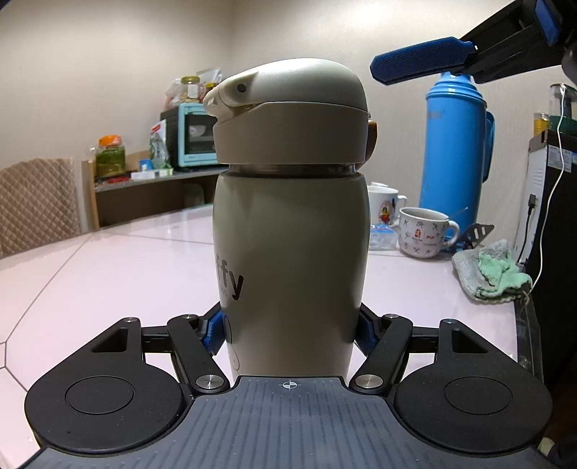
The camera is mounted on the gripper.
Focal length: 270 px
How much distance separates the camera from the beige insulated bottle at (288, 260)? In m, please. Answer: 0.083 meters
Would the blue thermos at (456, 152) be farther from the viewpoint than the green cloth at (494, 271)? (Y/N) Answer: Y
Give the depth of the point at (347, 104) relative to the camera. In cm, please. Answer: 7.4 centimeters
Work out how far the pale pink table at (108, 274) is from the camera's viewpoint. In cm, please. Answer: 31.5 centimeters
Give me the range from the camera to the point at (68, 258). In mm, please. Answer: 346 millimeters
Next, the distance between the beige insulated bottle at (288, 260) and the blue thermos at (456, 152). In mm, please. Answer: 438 millimeters
